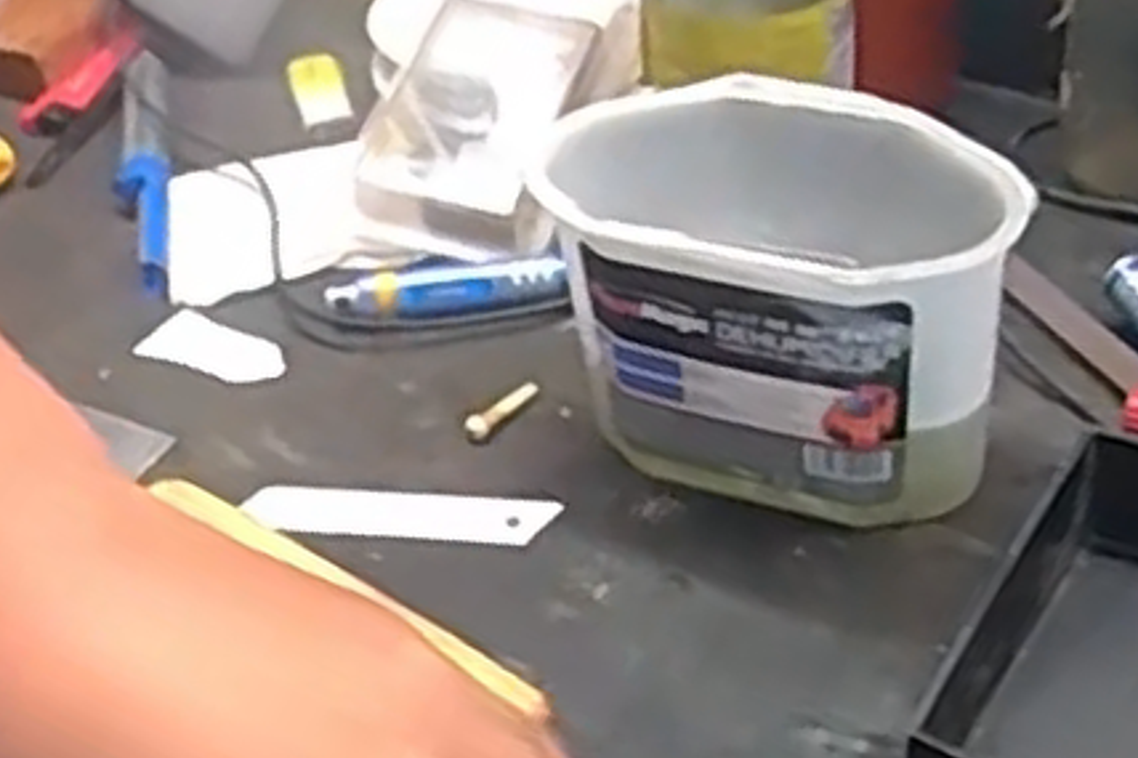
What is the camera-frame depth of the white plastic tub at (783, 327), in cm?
49.0
